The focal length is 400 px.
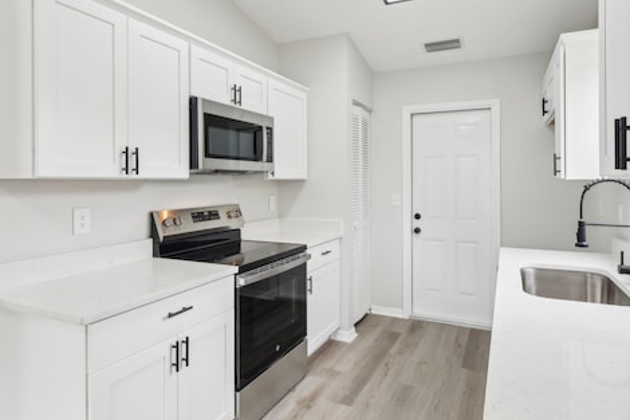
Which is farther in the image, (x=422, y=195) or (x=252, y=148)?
(x=422, y=195)

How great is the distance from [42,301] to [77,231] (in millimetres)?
502

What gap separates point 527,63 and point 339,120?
1.76m

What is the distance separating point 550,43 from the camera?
3.20m

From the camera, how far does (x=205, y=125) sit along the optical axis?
7.66ft

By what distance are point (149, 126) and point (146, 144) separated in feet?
0.31

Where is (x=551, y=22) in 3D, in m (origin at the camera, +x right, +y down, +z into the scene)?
(1.82, -1.44, 2.91)

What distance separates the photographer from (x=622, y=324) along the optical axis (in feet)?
4.30

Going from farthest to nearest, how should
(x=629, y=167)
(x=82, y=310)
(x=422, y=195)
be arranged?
(x=422, y=195) > (x=82, y=310) > (x=629, y=167)

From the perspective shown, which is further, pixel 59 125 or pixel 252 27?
pixel 252 27

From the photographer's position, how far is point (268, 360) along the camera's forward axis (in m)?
2.43

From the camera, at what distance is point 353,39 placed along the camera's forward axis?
3.43 m

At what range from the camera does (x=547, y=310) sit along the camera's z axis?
4.72 ft

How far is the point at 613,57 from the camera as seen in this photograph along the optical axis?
123cm

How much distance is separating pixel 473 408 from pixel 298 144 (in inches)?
90.4

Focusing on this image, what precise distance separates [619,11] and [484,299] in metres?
3.03

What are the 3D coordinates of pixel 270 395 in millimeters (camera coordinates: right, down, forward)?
(-266, 1110, 2455)

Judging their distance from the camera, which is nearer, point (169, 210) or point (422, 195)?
point (169, 210)

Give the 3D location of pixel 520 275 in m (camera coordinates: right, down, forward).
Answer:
(1.10, 0.35, 2.09)

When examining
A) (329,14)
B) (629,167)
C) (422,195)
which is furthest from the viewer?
(422,195)

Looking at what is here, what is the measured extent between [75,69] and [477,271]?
138 inches

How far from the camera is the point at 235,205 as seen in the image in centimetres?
301

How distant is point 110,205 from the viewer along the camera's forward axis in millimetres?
2164
